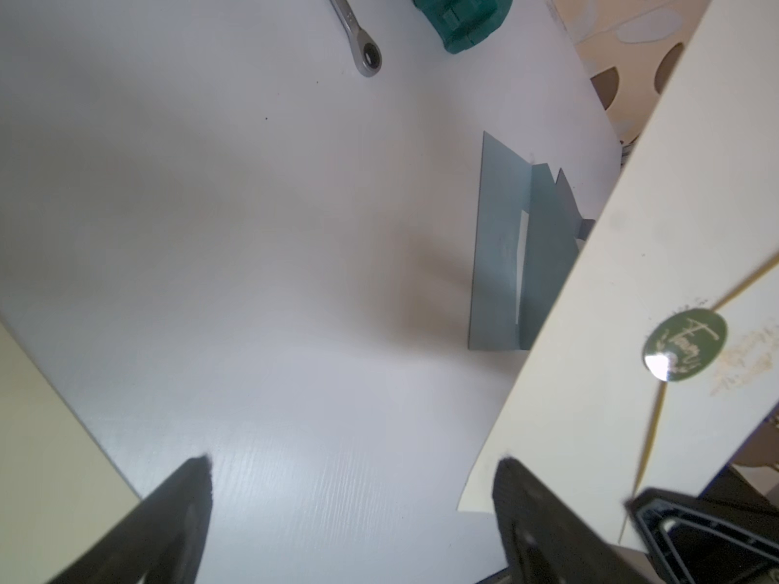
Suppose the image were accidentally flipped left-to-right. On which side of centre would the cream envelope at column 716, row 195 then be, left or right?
Left.
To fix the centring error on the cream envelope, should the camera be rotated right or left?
Right.
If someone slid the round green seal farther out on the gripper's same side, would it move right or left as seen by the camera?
Right.
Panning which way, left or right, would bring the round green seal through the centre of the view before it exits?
Right.
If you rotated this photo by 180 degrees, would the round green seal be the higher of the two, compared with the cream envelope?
Yes.
